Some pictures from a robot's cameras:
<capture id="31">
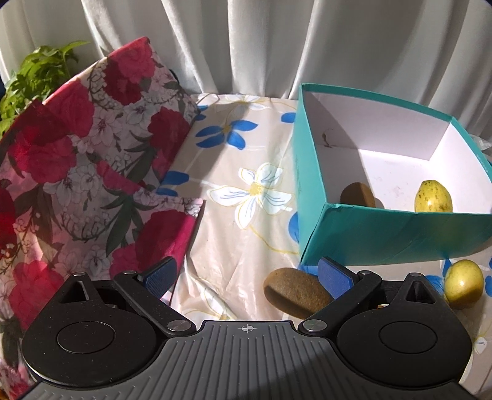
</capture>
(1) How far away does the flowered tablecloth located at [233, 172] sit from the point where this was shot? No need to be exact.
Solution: Around 32 centimetres.
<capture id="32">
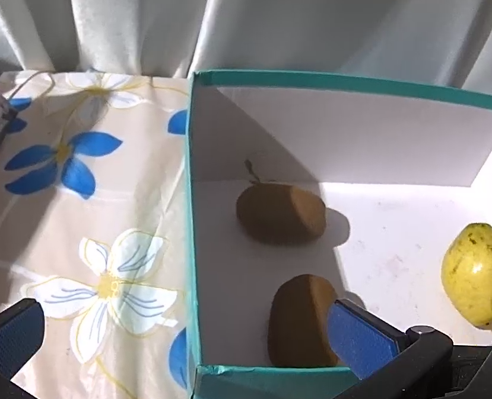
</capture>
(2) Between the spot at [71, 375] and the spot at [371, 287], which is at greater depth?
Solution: The spot at [371, 287].
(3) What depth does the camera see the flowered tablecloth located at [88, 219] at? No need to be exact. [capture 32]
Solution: Around 33 centimetres.
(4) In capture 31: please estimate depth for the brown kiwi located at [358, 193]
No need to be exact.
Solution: Around 24 centimetres.
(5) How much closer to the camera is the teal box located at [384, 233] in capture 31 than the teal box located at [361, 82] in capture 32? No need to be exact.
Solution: 14 centimetres.
